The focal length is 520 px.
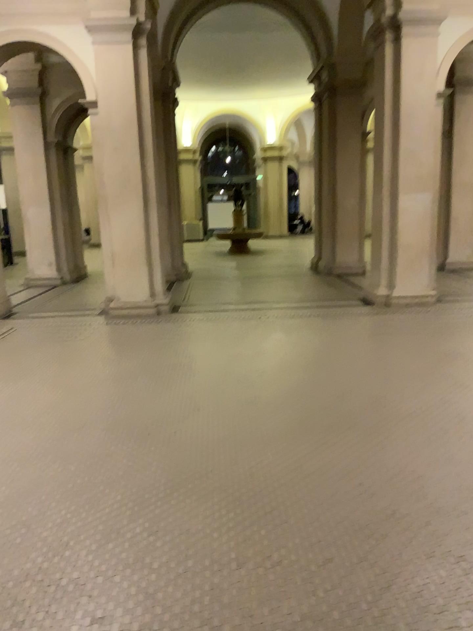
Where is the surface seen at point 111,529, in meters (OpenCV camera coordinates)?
(-0.63, 1.12, 2.64)

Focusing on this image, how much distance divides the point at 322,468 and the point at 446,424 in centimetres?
117

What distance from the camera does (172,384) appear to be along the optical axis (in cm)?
478

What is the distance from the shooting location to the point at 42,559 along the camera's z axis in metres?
2.43

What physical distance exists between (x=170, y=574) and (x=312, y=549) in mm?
667

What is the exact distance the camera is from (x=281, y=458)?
3363 mm

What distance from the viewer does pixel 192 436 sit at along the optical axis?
373 centimetres

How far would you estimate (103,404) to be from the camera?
4371 millimetres

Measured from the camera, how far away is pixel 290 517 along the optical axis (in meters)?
2.70

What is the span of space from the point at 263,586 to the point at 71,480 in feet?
4.77

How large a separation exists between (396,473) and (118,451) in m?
1.80

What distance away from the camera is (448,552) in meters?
2.41

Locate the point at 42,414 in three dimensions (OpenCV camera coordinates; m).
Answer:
(-1.56, 0.85, 4.21)

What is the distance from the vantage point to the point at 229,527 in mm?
2635

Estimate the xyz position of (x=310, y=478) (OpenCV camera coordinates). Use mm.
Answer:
(444, 1006, 3100)

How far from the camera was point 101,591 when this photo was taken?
2219 mm
